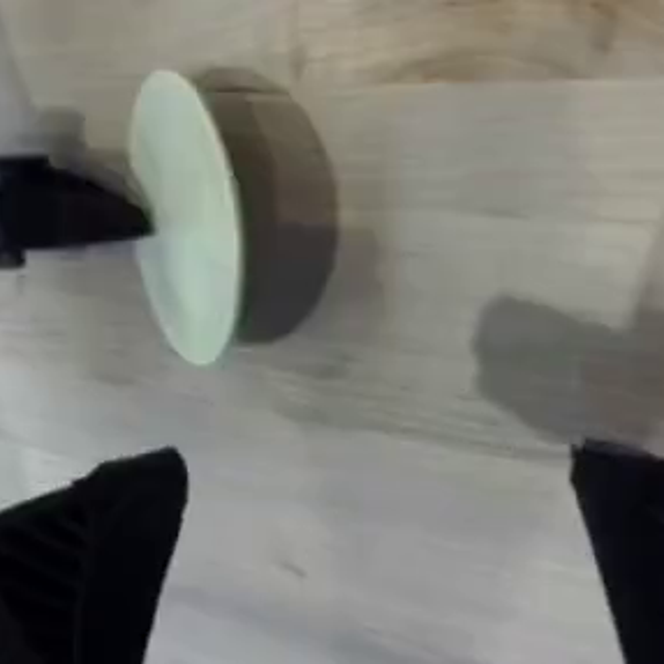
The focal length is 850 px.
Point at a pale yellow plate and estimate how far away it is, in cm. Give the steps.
Location: (190, 255)
Edges: (175, 73), (199, 364)
Size in pixels = sqrt((199 - 175)**2 + (364 - 73)**2) = 292 px
True size ~ 11.1 cm
Depth = focal length * true size / size in pixels = 850 * 11.1 / 292 = 32.3 cm
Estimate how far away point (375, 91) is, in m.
0.314
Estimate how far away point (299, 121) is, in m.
0.333
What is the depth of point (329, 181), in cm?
33.3
